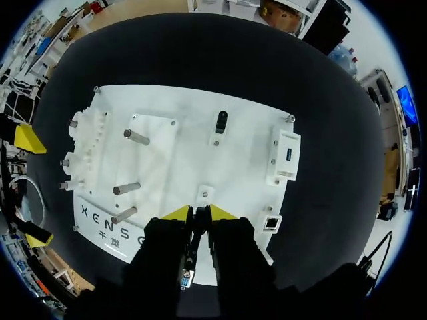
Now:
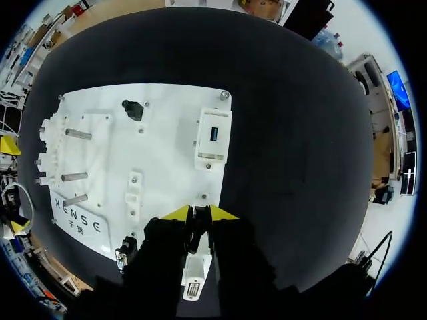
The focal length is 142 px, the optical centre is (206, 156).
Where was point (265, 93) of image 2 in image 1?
[314, 118]
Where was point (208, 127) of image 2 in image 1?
[284, 148]
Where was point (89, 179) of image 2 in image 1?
[142, 190]
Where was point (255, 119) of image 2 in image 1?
[308, 141]
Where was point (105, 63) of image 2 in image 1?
[155, 61]
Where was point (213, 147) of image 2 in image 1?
[288, 165]
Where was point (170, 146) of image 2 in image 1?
[245, 161]
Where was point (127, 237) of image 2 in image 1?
hidden
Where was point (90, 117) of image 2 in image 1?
[146, 119]
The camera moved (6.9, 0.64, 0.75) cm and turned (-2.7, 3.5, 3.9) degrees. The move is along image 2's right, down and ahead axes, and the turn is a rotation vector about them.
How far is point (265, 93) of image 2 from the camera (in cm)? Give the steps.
In image 1: (314, 118)
Lens distortion: too large to triangulate
Depth ~ 15.5 cm
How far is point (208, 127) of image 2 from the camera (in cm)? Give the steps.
In image 1: (284, 148)
Lens distortion: too large to triangulate
Depth ~ 12.4 cm
